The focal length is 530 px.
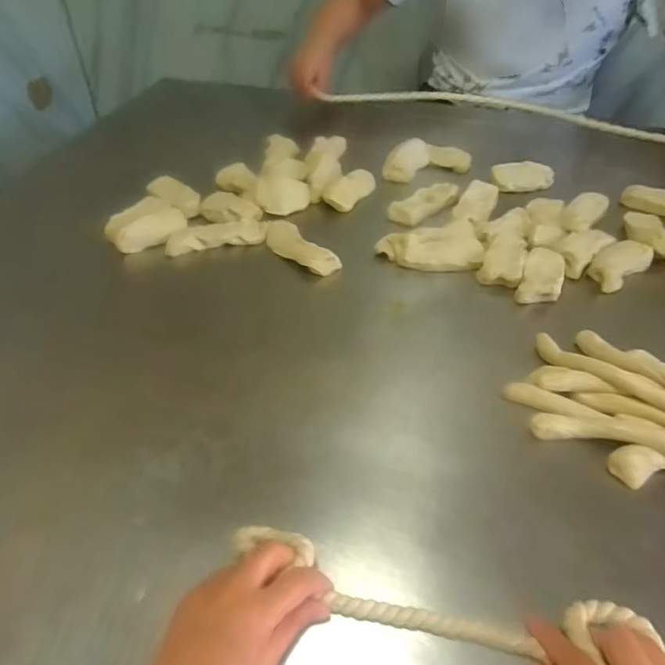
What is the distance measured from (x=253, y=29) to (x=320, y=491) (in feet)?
5.209

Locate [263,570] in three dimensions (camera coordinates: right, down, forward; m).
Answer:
(-0.047, 0.161, 0.359)

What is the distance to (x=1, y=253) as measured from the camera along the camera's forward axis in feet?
3.215

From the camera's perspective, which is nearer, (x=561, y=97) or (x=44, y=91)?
(x=561, y=97)

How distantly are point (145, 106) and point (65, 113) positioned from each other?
1.709 ft

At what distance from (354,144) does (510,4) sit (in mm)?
440

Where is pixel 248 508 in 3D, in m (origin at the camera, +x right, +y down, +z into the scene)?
(-0.071, 0.149, 0.451)

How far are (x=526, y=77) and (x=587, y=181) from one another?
0.284 meters

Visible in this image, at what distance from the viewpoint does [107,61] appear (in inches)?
66.78

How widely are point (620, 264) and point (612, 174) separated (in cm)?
64.5

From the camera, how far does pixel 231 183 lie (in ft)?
2.766

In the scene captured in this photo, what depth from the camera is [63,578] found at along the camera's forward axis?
0.400m

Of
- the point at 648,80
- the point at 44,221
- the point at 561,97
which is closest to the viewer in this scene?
the point at 44,221

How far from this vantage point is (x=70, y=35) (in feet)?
5.484

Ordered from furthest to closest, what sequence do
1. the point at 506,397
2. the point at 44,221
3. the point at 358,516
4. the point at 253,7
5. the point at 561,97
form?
the point at 253,7 > the point at 561,97 > the point at 44,221 > the point at 506,397 > the point at 358,516

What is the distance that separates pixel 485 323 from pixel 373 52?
122.3 centimetres

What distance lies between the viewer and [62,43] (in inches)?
65.16

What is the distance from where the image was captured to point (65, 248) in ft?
3.733

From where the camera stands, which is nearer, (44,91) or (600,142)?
(600,142)

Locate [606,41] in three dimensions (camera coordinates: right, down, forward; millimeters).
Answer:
(596, -632, 1159)

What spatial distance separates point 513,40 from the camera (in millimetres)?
1162

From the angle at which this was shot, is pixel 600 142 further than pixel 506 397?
Yes

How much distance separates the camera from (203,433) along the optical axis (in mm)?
505
